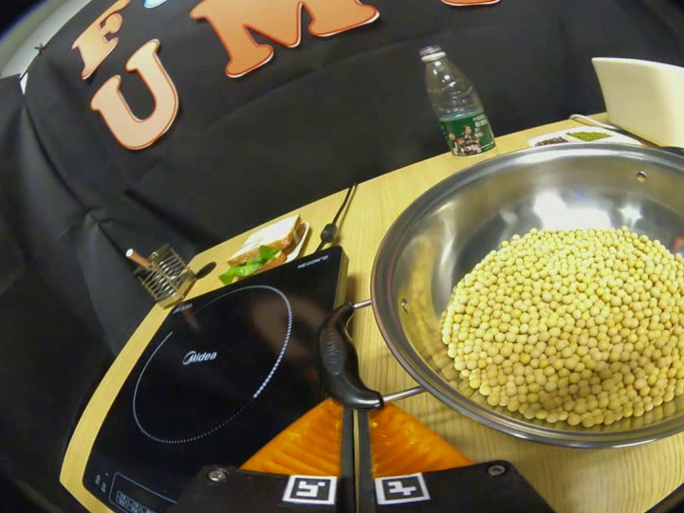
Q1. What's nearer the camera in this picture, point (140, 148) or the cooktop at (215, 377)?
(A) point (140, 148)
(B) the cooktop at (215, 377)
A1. B

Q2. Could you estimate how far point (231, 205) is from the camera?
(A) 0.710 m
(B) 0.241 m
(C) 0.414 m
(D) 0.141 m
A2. A

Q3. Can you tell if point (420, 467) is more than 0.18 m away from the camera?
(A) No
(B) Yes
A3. A

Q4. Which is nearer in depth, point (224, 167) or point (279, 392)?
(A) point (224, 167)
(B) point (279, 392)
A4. B

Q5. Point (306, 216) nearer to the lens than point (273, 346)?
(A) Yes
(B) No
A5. B

